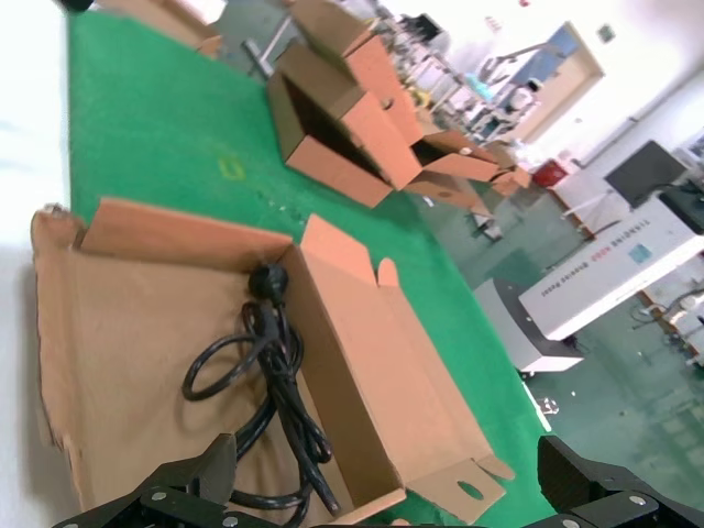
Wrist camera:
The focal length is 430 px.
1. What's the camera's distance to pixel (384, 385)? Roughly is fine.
~0.4 meters
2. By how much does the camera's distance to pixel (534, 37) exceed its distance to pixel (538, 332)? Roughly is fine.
~3.0 meters
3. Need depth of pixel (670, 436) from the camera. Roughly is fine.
~3.4 meters
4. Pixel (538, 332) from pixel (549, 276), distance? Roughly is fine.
~0.3 meters
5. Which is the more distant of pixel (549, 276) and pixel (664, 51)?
Pixel (664, 51)
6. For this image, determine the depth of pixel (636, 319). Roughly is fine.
~5.0 meters
